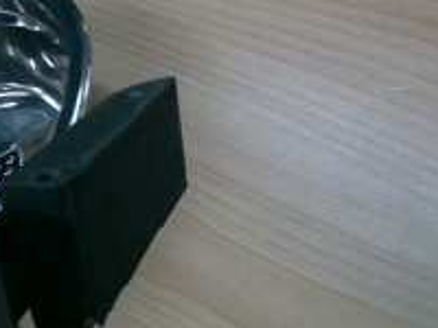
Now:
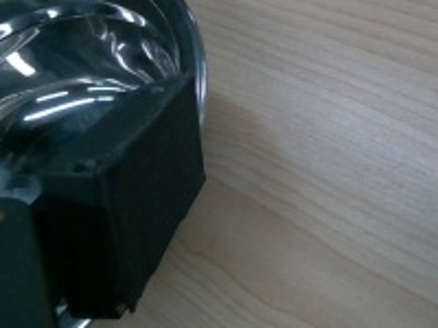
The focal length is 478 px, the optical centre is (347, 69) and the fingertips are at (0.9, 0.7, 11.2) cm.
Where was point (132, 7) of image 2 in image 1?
[36, 18]
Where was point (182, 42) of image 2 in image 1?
[73, 50]
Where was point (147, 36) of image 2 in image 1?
[49, 44]
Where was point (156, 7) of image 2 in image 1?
[54, 17]
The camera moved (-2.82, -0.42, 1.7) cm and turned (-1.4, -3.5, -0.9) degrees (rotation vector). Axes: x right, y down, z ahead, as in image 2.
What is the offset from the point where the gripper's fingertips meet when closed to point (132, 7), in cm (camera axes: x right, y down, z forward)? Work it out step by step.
In image 1: (36, 18)
Lens distortion: small
With the camera's turn undone = (36, 18) rotated by (1.4, 3.5, 0.9) degrees = (76, 4)
Parallax in x = 76 - 132 = -56 px
Pixels from centre = 76 - 347 = -271 px
Depth = (focal length * move right - pixels from centre * move ahead) / parallax = (478 * (-2.82) - (-271) * 1.7) / (-56) = (-1347.96 - (-460.7)) / (-56) = -887.26 / (-56) = 15.8 cm
Right of the camera = (x - centre x) * depth / focal length = (132 - 347) * 15.8 / 478 = -7.1 cm
Down from the camera = (y - centre y) * depth / focal length = (7 - 69) * 15.8 / 478 = -2.0 cm
Offset = (right, down, depth) - fingertips = (-7.1, -2.0, 15.8) - (0.9, 0.7, 11.2) = (-8.0, -2.7, 4.6) cm
Would closing now pinch that exact spot? no
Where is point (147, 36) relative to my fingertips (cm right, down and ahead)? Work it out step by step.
In image 1: (49, 44)
Lens distortion: small
With the camera's turn undone = (49, 44) rotated by (1.4, 3.5, 0.9) degrees = (88, 29)
Parallax in x = 88 - 147 = -59 px
Pixels from centre = 88 - 347 = -259 px
Depth = (focal length * move right - pixels from centre * move ahead) / parallax = (478 * (-2.82) - (-259) * 1.7) / (-59) = (-1347.96 - (-440.3)) / (-59) = -907.66 / (-59) = 15.4 cm
Right of the camera = (x - centre x) * depth / focal length = (147 - 347) * 15.4 / 478 = -6.4 cm
Down from the camera = (y - centre y) * depth / focal length = (36 - 69) * 15.4 / 478 = -1.1 cm
Offset = (right, down, depth) - fingertips = (-6.4, -1.1, 15.4) - (0.9, 0.7, 11.2) = (-7.3, -1.8, 4.2) cm
Would closing now pinch that exact spot? no
